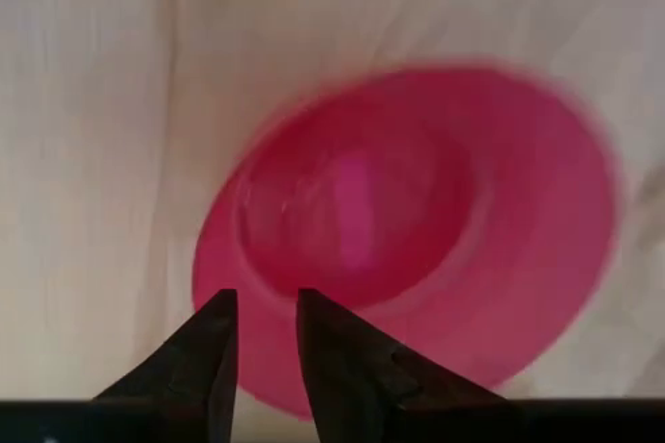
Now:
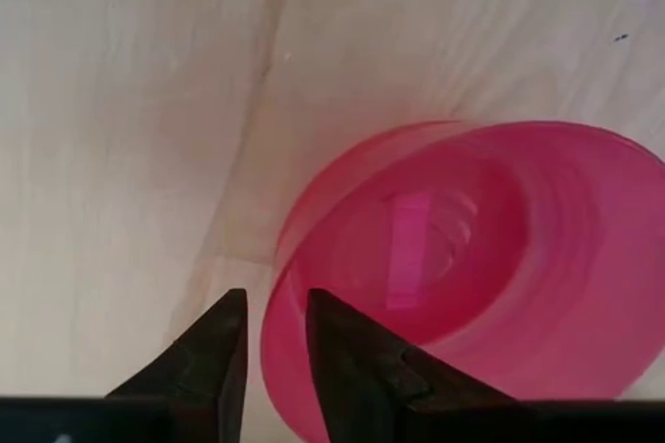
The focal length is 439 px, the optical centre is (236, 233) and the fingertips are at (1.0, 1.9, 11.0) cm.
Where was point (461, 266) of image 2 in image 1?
[405, 231]
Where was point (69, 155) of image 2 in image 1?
[6, 156]
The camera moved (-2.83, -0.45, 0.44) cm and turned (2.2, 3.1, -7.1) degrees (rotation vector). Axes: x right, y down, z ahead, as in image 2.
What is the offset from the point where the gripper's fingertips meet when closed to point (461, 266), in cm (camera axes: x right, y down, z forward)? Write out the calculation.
Match in image 1: (405, 231)
Lens distortion: small
Without the rotation = (405, 231) rotated by (-2.2, -3.1, 7.1) degrees = (376, 267)
Disparity in x = 376 - 461 = -85 px
Pixels from centre = 376 - 236 = 140 px
Depth = (focal length * move right - pixels from centre * move ahead) / disparity = (439 * (-2.83) - 140 * 0.44) / (-85) = (-1242.37 - 61.6) / (-85) = -1303.97 / (-85) = 15.3 cm
Right of the camera = (x - centre x) * depth / focal length = (461 - 236) * 15.3 / 439 = 7.8 cm
Down from the camera = (y - centre y) * depth / focal length = (266 - 233) * 15.3 / 439 = 1.2 cm
Offset = (right, down, depth) - fingertips = (7.8, 1.2, 15.3) - (1.0, 1.9, 11.0) = (6.8, -0.7, 4.3) cm
Between the fingers? no
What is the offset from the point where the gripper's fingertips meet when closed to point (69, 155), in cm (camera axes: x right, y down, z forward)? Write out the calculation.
Match in image 1: (6, 156)
Lens distortion: small
Without the rotation = (6, 156) rotated by (-2.2, -3.1, 7.1) degrees = (-13, 141)
Disparity in x = -13 - 69 = -82 px
Pixels from centre = -13 - 236 = -249 px
Depth = (focal length * move right - pixels from centre * move ahead) / disparity = (439 * (-2.83) - (-249) * 0.44) / (-82) = (-1242.37 - (-109.56)) / (-82) = -1132.81 / (-82) = 13.8 cm
Right of the camera = (x - centre x) * depth / focal length = (69 - 236) * 13.8 / 439 = -5.2 cm
Down from the camera = (y - centre y) * depth / focal length = (155 - 233) * 13.8 / 439 = -2.5 cm
Offset = (right, down, depth) - fingertips = (-5.2, -2.5, 13.8) - (1.0, 1.9, 11.0) = (-6.2, -4.4, 2.8) cm
Between the fingers? no
